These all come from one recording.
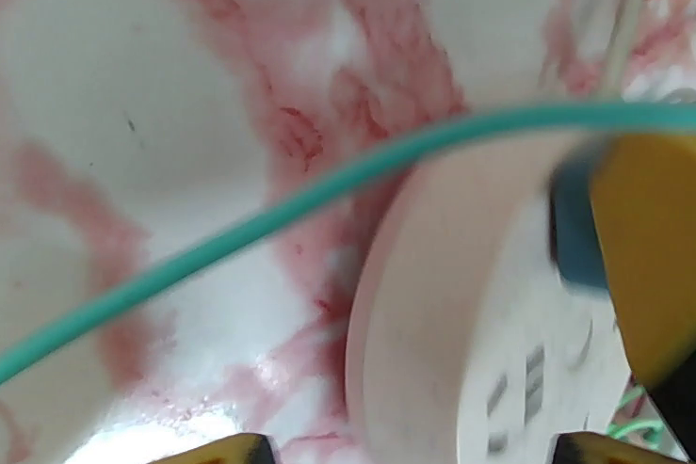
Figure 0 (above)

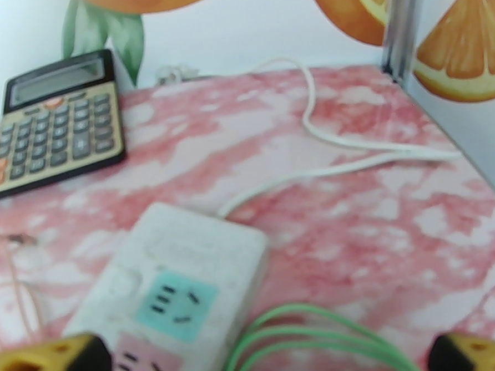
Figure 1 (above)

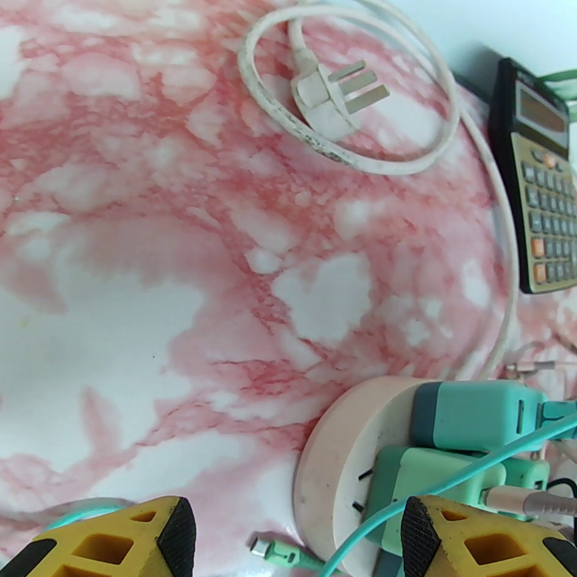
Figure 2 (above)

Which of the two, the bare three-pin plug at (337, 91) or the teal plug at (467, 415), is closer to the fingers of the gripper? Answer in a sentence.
Between the bare three-pin plug at (337, 91) and the teal plug at (467, 415), the closer to the fingers is the teal plug.

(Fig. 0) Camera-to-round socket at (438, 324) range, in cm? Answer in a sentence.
Relative to the camera, the round socket at (438, 324) sits at a depth of 10.9 cm.

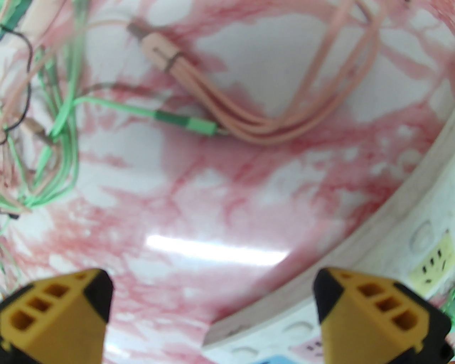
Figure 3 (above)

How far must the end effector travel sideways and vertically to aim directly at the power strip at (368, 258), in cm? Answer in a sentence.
Lining the jaws up with the power strip at (368, 258) requires a translation of 7.6 cm to the right and 0.3 cm up.

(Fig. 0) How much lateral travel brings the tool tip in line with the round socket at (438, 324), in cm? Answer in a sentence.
The lateral move that lines the hand up with the round socket at (438, 324) is 1.1 cm to the right.

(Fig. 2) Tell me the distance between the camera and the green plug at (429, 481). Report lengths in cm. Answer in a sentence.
Along the camera's viewing axis, the green plug at (429, 481) is 13.3 cm out.

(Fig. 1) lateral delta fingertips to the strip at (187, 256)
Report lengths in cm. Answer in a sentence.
Measured sideways from the fingers, the position of the strip at (187, 256) is 4.6 cm to the left.

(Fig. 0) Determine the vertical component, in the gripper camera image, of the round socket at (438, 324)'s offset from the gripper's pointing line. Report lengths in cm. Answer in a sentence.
To line the gripper up with the round socket at (438, 324) in its own frame, it must move 0.6 cm up.

